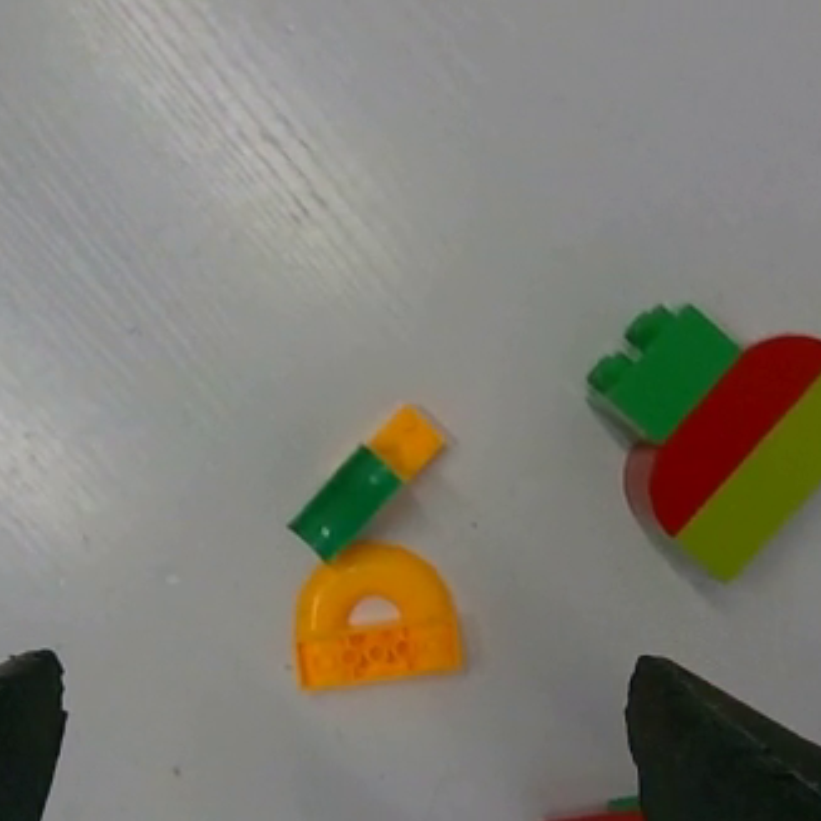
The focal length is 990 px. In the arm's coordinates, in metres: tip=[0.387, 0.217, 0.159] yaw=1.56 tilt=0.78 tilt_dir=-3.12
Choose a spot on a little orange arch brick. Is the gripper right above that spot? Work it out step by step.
Little orange arch brick: pixel (375, 631)
Where the gripper would land: (377, 574)
Gap right in the image ≈ -0.001 m
Gap up in the image ≈ -0.016 m
Image right, in the arm's axes = (cos(yaw), sin(yaw)) = (cos(1.56), sin(1.56)) = (0.011, 1.000)
Image up, in the arm's axes = (-sin(yaw), cos(yaw)) = (-1.000, 0.011)
Move = gap right * image right + gap up * image up = -0.001 * (0.011, 1.000) + (-0.016) * (-1.000, 0.011) = (0.016, -0.001) m
Goal = tip + move = (0.387, 0.217) + (0.016, -0.001) = (0.403, 0.216) m
Length of the move = sqrt(0.016^2 + (-0.001)^2) = 0.016 m
Lined up (within 0.02 m)? 0.016 < 0.02, so yes
